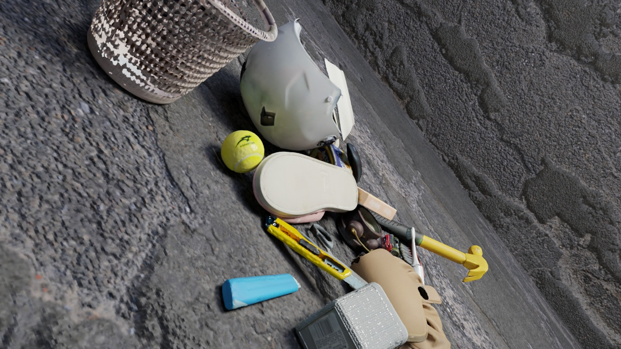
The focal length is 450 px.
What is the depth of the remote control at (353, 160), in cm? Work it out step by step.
Edge pixels: (347, 143), (360, 180)
Physical size across the view ≈ 8.3 cm
Apparent size = √((360 - 347)² + (180 - 143)²) = 39 px
Depth = focal length × physical size / apparent size = 450 × 8.3 / 39 = 95.8 cm
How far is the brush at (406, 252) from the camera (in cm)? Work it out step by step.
Edge pixels: (411, 227), (423, 283)
Physical size across the view ≈ 12.3 cm
Apparent size = √((423 - 411)² + (283 - 227)²) = 57 px
Depth = focal length × physical size / apparent size = 450 × 12.3 / 57 = 97.1 cm
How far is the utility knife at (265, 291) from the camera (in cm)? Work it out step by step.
Edge pixels: (222, 299), (295, 278)
Physical size across the view ≈ 9.4 cm
Apparent size = √((295 - 222)² + (299 - 278)²) = 76 px
Depth = focal length × physical size / apparent size = 450 × 9.4 / 76 = 55.7 cm
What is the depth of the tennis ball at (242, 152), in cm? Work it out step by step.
Edge pixels: (220, 151), (264, 151)
Physical size across the view ≈ 6.7 cm
Apparent size = 264 - 220 = 44 px
Depth = focal length × physical size / apparent size = 450 × 6.7 / 44 = 68.5 cm
